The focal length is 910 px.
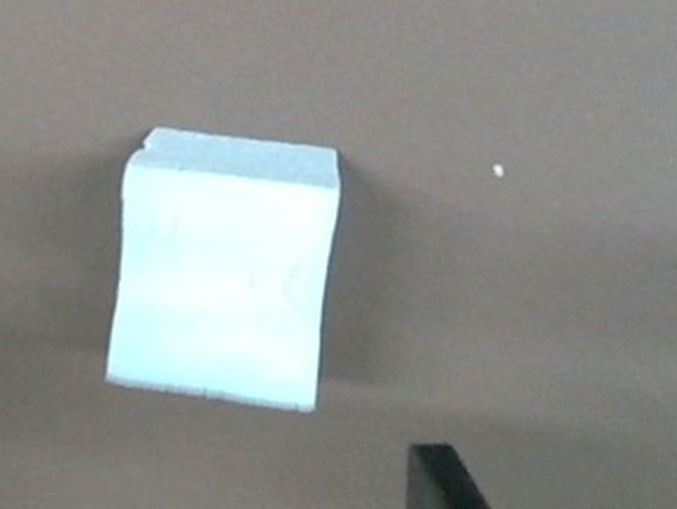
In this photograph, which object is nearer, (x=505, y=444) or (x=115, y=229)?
(x=115, y=229)

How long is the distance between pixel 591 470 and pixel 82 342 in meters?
0.179

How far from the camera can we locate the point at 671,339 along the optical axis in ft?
1.051

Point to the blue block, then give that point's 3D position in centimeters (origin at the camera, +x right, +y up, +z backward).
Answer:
[220, 293], at (-3.2, -1.0, -24.5)

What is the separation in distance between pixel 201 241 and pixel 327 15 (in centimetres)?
8.8

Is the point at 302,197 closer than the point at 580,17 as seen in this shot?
Yes

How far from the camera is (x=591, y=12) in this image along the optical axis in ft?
0.937

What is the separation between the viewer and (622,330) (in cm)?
31.9

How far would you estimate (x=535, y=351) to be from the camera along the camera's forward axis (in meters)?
0.319

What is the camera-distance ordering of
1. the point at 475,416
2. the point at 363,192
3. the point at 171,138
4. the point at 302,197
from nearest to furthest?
1. the point at 302,197
2. the point at 171,138
3. the point at 363,192
4. the point at 475,416

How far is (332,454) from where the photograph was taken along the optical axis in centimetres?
32.7

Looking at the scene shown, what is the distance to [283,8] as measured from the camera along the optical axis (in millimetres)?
279

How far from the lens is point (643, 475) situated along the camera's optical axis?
0.335 m

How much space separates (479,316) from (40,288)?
14.8 cm

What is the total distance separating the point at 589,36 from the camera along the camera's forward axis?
0.288 m

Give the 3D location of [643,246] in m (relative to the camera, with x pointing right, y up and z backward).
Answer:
(0.095, 0.004, -0.310)

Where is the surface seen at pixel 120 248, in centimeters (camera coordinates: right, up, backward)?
(-7.4, 0.2, -29.9)

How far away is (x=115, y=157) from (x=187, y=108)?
0.096ft
